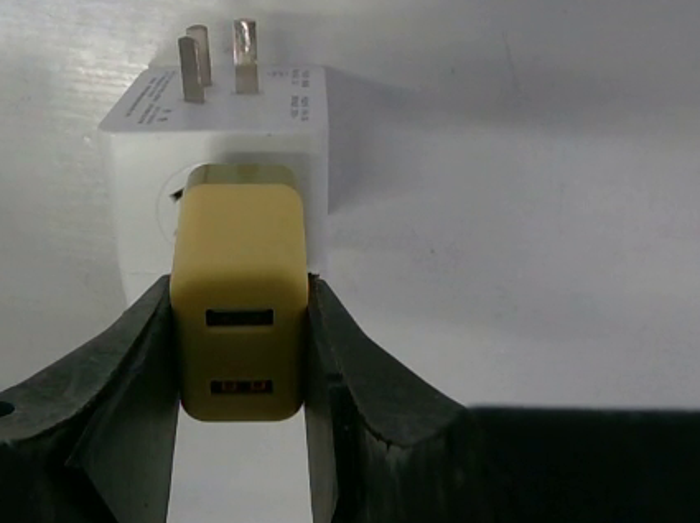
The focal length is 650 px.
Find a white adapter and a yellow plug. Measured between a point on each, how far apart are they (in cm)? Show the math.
White adapter: at (190, 115), depth ~ 16.4 cm
Yellow plug: at (241, 268), depth ~ 12.3 cm
Difference in the image plane ~ 3.8 cm
Depth difference = 16.4 - 12.3 = 4.1 cm
Distance = sqrt(difference in the image plane**2 + depth difference**2) = sqrt(3.8**2 + 4.1**2) = 5.6 cm
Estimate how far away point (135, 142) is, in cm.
15.6
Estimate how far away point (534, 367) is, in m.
0.261
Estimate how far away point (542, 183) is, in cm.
22.3
